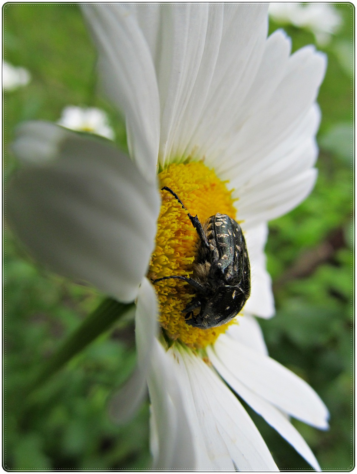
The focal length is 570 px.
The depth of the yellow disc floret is 5 centimeters.
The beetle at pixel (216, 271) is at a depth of 5 centimeters.
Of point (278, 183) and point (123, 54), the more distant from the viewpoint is point (278, 183).
